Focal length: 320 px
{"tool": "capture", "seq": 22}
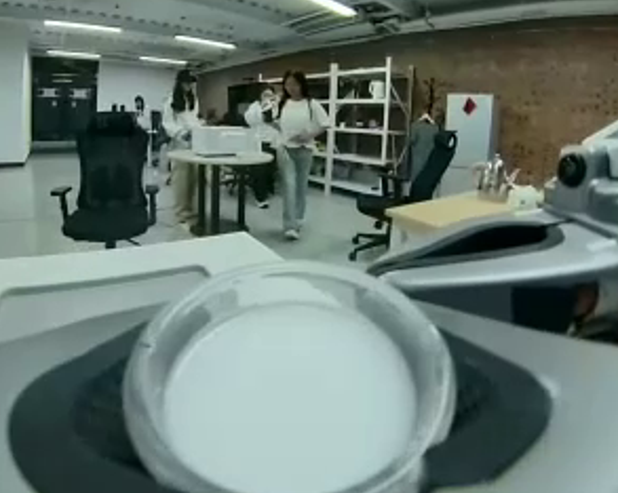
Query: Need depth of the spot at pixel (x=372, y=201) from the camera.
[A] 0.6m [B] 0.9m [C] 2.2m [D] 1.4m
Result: [C]
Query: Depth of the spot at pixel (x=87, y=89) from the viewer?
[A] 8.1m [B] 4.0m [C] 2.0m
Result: [B]
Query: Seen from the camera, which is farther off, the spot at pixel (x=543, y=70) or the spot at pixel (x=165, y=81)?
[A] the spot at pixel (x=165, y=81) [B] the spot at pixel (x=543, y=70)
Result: [A]
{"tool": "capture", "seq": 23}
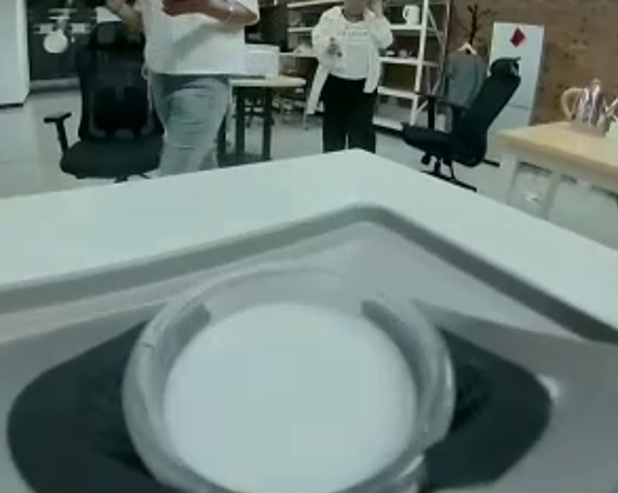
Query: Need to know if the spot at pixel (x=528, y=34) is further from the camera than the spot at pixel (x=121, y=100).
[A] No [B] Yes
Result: [B]
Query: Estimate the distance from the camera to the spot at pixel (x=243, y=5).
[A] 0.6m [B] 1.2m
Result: [A]
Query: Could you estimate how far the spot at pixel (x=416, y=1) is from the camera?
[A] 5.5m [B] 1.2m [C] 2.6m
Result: [C]
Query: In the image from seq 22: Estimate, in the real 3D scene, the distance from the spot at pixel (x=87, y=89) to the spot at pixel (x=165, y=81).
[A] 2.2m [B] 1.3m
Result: [B]
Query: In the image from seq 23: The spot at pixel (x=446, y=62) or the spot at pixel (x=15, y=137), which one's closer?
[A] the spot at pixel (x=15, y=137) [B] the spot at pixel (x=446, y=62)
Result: [A]
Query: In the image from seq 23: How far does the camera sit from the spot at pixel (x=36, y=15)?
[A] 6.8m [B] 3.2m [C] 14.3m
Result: [B]
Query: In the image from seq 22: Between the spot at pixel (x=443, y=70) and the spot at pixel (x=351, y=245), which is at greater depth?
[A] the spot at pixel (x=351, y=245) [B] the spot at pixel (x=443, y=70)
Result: [B]
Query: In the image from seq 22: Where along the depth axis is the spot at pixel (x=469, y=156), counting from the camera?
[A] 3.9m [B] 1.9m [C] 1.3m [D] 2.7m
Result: [D]
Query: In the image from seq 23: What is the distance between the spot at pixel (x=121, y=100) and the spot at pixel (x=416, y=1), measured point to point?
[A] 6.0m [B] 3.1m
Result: [B]
